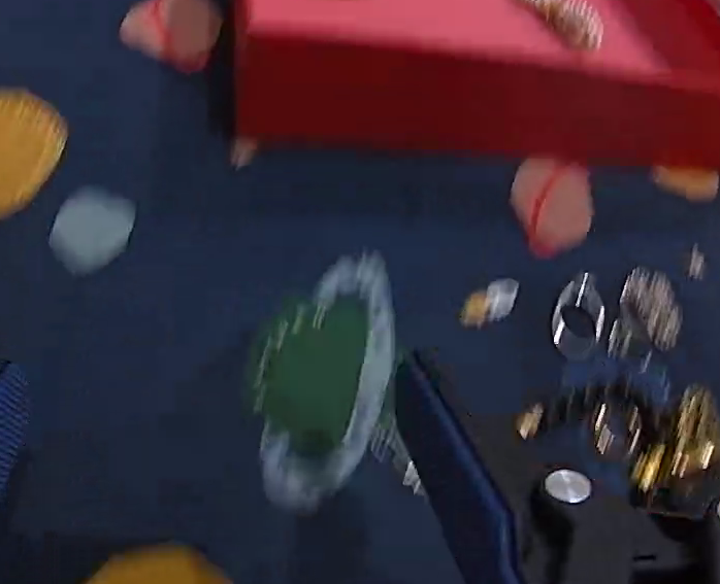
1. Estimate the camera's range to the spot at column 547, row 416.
About 7.2 inches.
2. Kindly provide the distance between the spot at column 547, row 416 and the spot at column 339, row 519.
About 2.7 inches.
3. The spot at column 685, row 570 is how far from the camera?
About 2.8 inches.
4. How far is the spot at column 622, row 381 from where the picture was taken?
About 7.8 inches.
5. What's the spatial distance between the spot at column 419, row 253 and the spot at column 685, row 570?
About 5.7 inches.
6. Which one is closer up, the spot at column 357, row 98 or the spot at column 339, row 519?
The spot at column 339, row 519.
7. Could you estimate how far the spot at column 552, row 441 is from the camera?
About 7.2 inches.
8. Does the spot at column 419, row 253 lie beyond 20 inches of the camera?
No.
